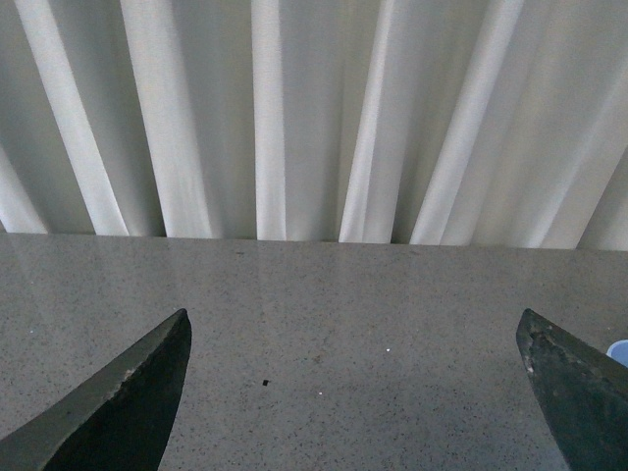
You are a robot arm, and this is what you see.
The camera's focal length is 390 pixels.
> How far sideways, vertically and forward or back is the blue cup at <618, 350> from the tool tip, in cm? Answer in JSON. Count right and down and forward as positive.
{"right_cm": 26.0, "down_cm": 18.5, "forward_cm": 17.0}
